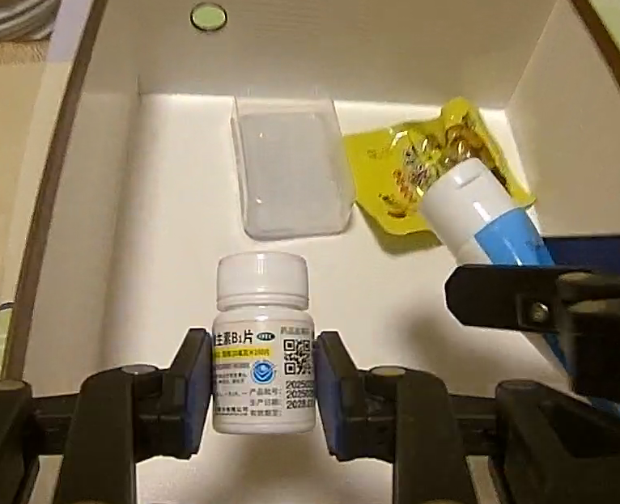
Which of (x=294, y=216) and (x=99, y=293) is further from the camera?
(x=294, y=216)

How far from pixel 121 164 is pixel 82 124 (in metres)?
0.088

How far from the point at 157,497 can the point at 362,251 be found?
0.158m

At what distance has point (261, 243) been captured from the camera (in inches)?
12.11

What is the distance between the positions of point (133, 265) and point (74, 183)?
0.090 m

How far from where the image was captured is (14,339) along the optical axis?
0.153 metres

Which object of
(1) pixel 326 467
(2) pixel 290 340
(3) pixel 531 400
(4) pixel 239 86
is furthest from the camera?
(4) pixel 239 86

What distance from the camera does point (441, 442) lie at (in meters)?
0.082

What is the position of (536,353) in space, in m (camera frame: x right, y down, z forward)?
(0.116, 0.054, 0.292)

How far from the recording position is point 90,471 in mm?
70

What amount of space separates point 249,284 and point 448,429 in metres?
0.069

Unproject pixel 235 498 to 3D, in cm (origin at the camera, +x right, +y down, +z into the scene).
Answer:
(-3.0, 10.6, 24.2)

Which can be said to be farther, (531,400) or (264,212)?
(264,212)

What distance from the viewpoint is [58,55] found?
35.6cm

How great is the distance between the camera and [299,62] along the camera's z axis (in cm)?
33.2

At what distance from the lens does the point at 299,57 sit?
32.9 cm

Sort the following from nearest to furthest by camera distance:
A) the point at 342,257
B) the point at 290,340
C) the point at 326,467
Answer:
the point at 290,340 → the point at 326,467 → the point at 342,257

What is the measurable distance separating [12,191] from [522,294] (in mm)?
604

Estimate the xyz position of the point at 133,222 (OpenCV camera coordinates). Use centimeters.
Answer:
(-9.1, -1.4, 30.2)

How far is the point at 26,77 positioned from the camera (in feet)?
2.292

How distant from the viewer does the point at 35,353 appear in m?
0.165

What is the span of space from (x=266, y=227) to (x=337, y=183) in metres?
0.049

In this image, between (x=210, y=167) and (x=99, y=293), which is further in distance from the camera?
(x=210, y=167)
